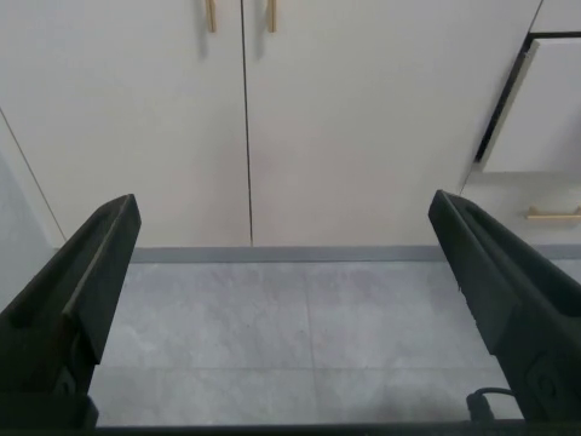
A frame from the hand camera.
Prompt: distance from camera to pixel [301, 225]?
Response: It's about 85.6 centimeters away.

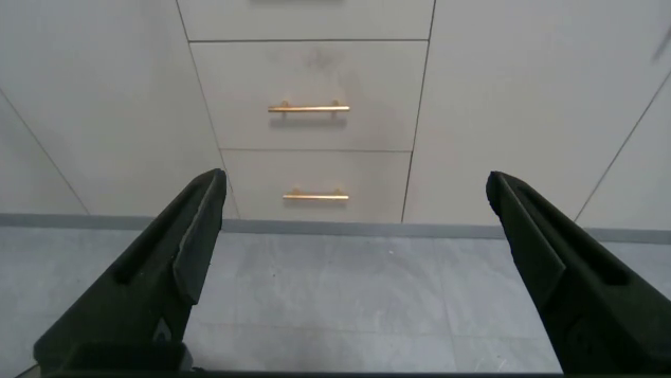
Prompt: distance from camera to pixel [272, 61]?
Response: It's about 61.6 centimeters away.

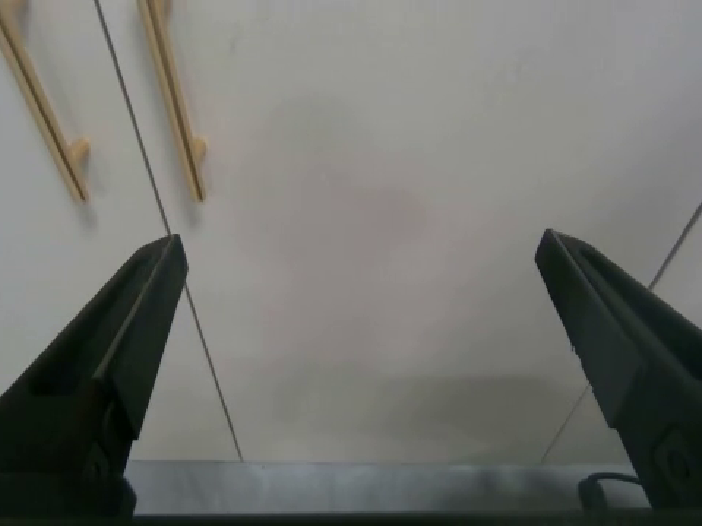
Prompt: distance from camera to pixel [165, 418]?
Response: It's about 53.7 centimeters away.

